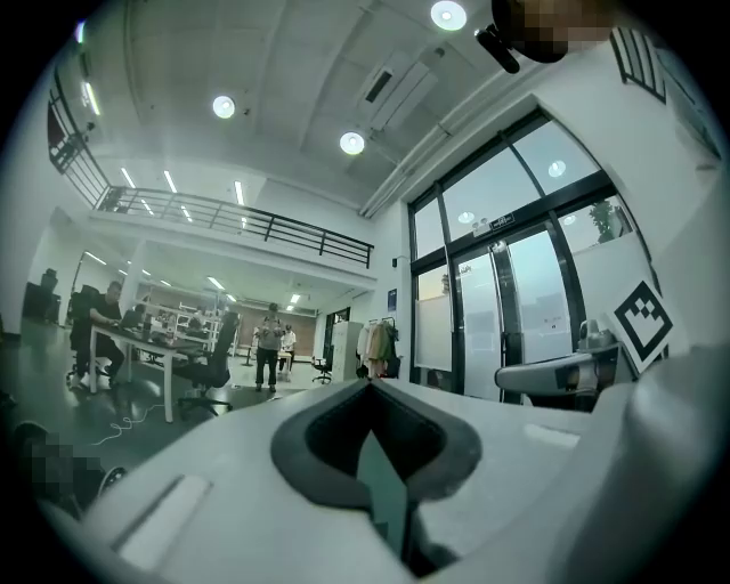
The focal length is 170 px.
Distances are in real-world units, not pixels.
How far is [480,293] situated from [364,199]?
13.487 ft

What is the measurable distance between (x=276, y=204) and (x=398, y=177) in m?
2.911

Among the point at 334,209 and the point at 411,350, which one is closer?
the point at 411,350

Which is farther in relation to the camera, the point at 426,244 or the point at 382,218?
the point at 382,218

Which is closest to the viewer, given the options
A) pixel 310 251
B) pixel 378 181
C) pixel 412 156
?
pixel 412 156

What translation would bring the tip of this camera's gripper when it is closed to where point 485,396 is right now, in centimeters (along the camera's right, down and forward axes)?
(147.6, 125.1, 161.4)

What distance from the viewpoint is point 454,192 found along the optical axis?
277.9 centimetres

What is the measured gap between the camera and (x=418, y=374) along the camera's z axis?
2.833 meters

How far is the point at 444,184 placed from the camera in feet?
9.956

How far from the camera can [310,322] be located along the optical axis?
26.107 ft

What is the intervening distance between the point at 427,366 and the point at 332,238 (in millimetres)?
3446

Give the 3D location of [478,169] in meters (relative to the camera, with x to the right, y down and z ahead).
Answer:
(1.945, -2.177, 2.315)

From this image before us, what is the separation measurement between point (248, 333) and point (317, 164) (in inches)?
259.85

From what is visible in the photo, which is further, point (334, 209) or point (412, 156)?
point (334, 209)

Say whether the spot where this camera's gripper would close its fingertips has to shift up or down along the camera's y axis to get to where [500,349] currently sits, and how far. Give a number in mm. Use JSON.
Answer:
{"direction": "down", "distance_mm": 631}

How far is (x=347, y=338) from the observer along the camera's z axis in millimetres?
4001

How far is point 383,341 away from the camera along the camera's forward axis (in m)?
2.764

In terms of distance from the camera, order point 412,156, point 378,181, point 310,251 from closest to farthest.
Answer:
point 412,156
point 310,251
point 378,181

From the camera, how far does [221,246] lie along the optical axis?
2.617m

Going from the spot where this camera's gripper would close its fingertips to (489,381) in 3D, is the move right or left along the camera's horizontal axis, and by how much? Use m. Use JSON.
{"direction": "right", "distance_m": 1.508}

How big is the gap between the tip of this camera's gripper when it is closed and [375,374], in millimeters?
3050

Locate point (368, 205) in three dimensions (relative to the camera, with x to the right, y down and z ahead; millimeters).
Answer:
(39, -2328, 4282)

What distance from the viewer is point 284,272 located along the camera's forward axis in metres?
3.369

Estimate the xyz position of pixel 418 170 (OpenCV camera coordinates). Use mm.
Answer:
(1095, -2667, 3188)

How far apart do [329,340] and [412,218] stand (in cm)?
569.0

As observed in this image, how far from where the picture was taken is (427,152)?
2.699m

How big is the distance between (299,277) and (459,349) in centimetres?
340.4
